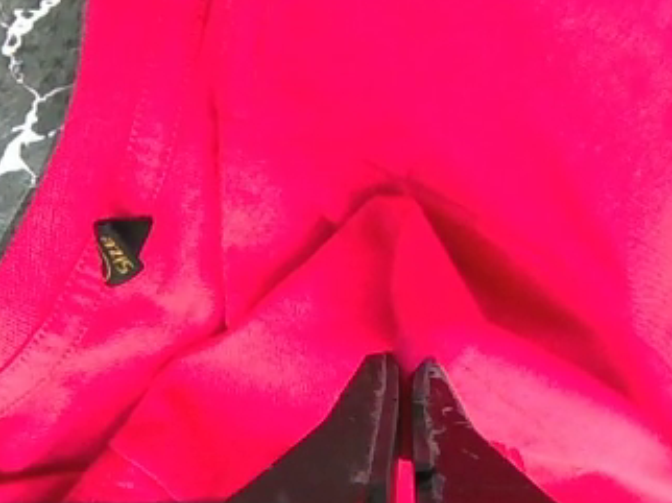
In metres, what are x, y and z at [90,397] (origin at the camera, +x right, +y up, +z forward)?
(-0.058, -0.035, 0.198)

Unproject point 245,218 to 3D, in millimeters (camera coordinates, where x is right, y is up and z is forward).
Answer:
(-20, 7, 186)

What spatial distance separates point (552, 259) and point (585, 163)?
0.087 ft

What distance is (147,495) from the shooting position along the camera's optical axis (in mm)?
199

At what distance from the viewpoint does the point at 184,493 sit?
0.198 m

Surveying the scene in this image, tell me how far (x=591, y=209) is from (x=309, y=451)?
0.135 m

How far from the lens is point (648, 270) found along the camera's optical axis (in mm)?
221

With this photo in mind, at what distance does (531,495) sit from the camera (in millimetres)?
85

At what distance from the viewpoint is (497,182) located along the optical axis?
198 millimetres

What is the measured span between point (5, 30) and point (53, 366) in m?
0.074

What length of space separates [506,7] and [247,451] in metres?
0.119

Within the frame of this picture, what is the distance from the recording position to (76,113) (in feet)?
0.563

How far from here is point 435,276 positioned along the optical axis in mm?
199

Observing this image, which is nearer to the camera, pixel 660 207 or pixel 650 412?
pixel 660 207

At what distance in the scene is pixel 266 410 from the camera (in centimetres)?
19.6

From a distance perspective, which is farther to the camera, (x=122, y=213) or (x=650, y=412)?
(x=650, y=412)

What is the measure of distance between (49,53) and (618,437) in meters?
0.178

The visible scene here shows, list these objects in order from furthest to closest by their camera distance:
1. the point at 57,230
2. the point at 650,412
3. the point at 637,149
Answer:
the point at 650,412, the point at 637,149, the point at 57,230

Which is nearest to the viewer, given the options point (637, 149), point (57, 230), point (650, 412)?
point (57, 230)

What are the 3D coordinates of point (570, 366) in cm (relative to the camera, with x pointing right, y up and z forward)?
(6.6, -3.2, 22.4)

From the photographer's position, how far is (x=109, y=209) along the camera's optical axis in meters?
0.180

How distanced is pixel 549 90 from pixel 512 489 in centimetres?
12.6

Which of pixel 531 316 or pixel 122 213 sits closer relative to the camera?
pixel 122 213
